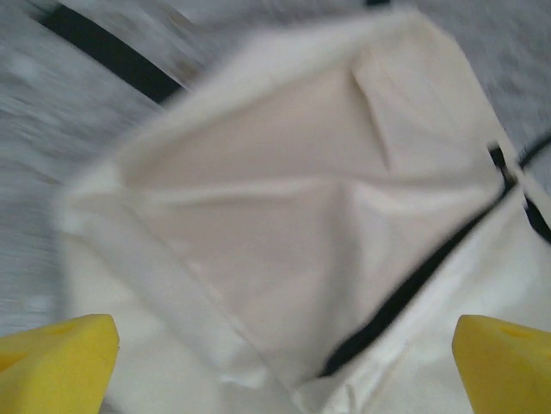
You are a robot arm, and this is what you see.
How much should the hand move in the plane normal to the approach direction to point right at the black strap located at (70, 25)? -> left 17.1 cm, up 8.8 cm
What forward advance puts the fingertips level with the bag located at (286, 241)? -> 12.6 cm
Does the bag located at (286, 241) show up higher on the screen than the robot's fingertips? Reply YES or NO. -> YES
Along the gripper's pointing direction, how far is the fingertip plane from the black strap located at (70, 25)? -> 23.1 cm
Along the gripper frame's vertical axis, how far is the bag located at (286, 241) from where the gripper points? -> down 4.7 cm
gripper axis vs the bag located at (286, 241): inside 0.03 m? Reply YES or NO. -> NO
